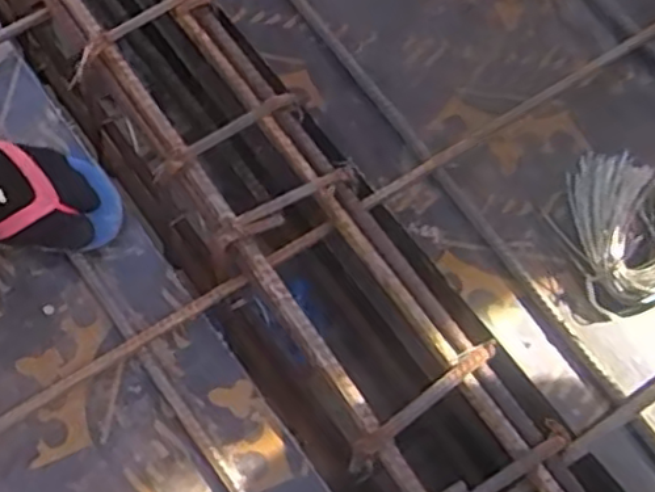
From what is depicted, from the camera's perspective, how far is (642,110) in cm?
85.3

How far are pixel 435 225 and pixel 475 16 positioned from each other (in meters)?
0.26

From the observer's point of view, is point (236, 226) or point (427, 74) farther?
point (427, 74)

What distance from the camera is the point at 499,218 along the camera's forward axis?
803 millimetres

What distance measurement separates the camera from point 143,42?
99.7 centimetres

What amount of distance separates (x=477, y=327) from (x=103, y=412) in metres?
0.35

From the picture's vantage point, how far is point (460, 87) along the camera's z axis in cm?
86.7

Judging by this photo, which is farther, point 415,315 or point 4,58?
point 4,58

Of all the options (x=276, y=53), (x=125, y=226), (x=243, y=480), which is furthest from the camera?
(x=276, y=53)

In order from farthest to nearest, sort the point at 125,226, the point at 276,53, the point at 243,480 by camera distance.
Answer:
the point at 276,53
the point at 125,226
the point at 243,480

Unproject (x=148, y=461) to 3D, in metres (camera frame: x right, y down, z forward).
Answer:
(-0.154, 0.186, 0.684)

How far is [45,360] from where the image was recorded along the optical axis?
706 millimetres

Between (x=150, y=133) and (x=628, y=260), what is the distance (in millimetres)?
461

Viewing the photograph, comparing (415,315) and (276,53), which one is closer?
(415,315)

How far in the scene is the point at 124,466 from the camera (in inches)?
26.80

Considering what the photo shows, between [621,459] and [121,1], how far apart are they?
2.500ft

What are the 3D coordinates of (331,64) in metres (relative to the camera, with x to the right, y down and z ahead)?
(0.003, -0.192, 0.853)

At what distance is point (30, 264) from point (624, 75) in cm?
62.9

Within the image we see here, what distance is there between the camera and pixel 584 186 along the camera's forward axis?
810 millimetres

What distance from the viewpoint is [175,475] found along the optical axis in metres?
0.68

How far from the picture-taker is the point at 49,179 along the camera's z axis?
722mm

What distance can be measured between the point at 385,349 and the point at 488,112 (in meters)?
0.28

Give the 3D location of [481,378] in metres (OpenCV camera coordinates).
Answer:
(0.127, 0.111, 0.696)
